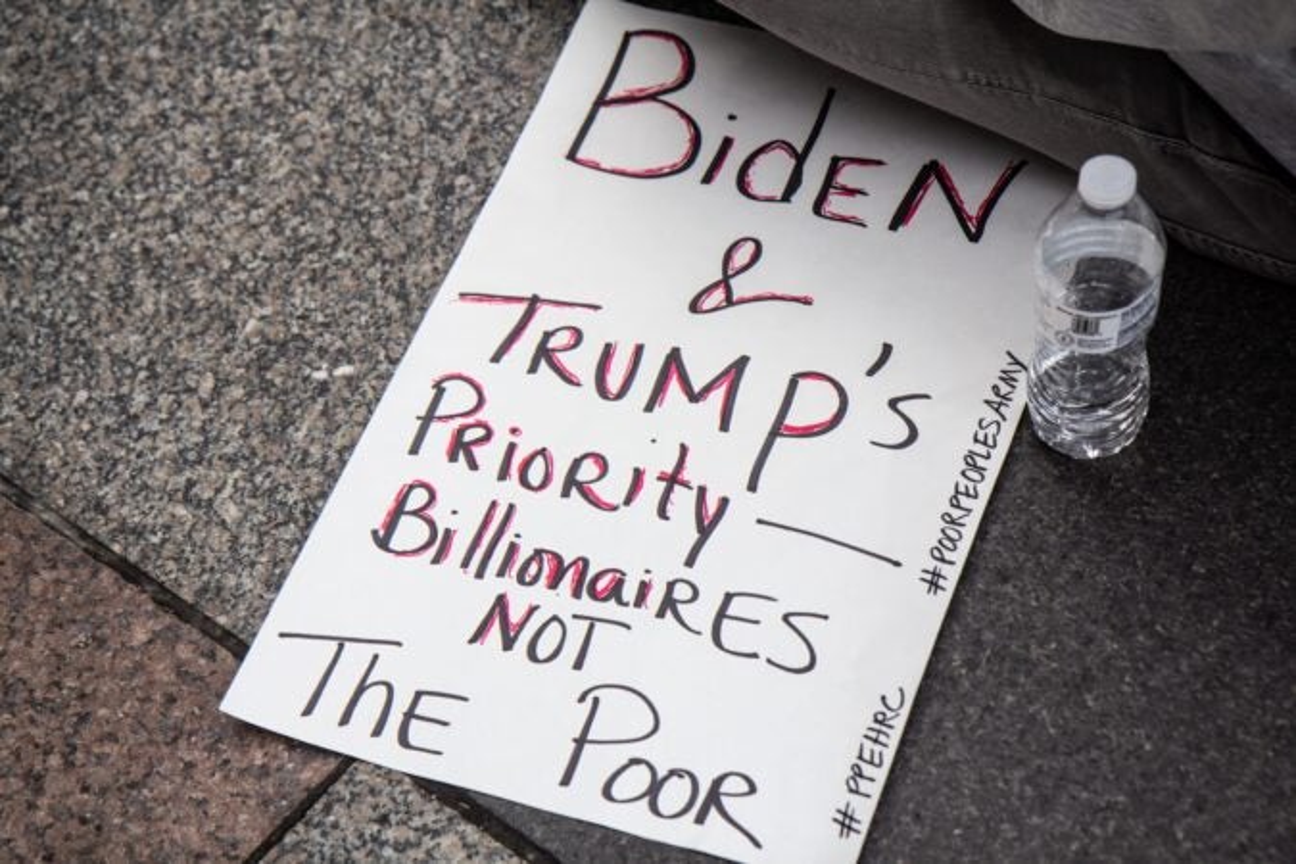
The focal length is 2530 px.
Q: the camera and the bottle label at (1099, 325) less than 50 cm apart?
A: No.
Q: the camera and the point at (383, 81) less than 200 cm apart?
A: Yes.
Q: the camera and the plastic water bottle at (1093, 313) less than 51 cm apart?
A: No.
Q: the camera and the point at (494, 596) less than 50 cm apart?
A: No.
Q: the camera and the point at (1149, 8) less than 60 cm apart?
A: No.
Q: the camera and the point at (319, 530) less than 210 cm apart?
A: Yes.
